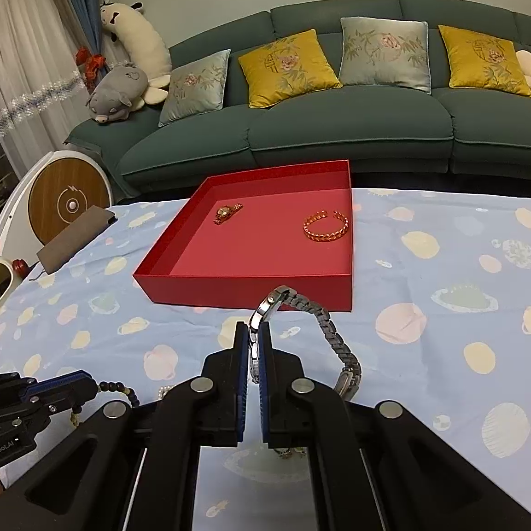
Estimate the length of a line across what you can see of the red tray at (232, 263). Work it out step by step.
Actual size ≈ 24.6 cm
Edges: (162, 233), (353, 235)
Size in the image = sqrt((353 - 162)^2 + (235 - 233)^2) = 191 px
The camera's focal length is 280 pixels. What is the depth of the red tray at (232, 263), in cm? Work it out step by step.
Depth = focal length * actual size / size in the image = 280 * 24.6 / 191 = 36.1 cm
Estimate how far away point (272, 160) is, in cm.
94.6
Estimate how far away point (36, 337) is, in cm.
34.5
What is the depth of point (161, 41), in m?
1.436
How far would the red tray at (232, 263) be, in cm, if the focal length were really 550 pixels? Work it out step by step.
Depth = focal length * actual size / size in the image = 550 * 24.6 / 191 = 70.8 cm
